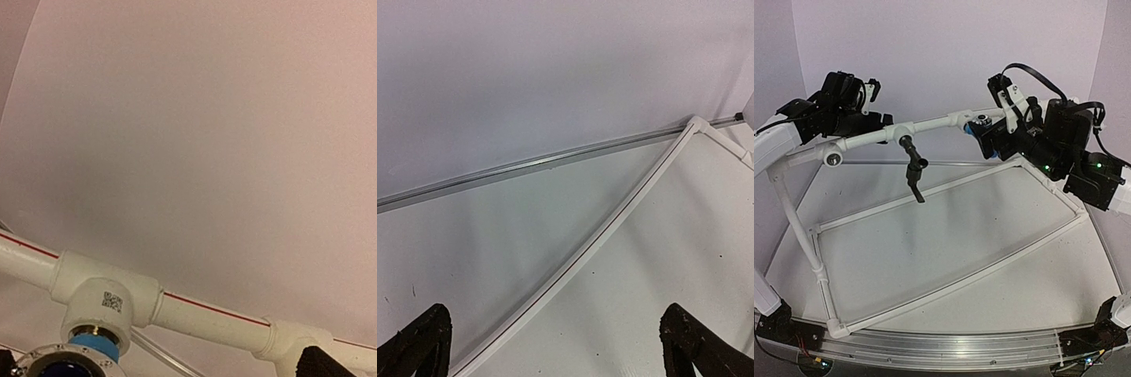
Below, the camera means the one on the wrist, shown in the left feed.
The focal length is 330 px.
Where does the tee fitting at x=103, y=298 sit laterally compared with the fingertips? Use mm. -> Left by 33 millimeters.
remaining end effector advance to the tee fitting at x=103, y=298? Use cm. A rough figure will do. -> 7 centimeters.
